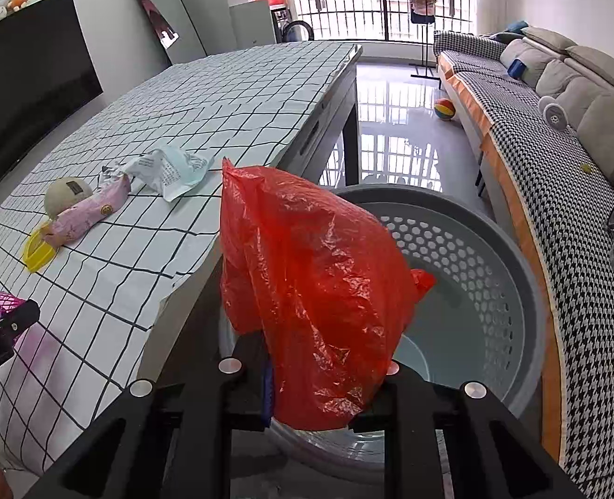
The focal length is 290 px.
Q1. Give me the depth of the red plastic bag @ (311, 292). I need it in mm.
A1. Looks like 77 mm.

Q2. So how far is the point at (134, 258) from the point at (475, 133)? I need it in mm.
A2. I'd say 1538 mm.

Q3. what's the real distance the grey perforated basket @ (493, 282) to the red plastic bag @ (311, 292)
I need it in mm.
A3. approx 245 mm

Q4. Please identify which of the grey perforated basket @ (493, 282) and the point at (423, 253) is nearest the camera.
A4. Looks like the grey perforated basket @ (493, 282).

Q5. Which sits further from the lens, the point at (431, 158) or the point at (475, 133)?
A5. The point at (431, 158) is the more distant one.

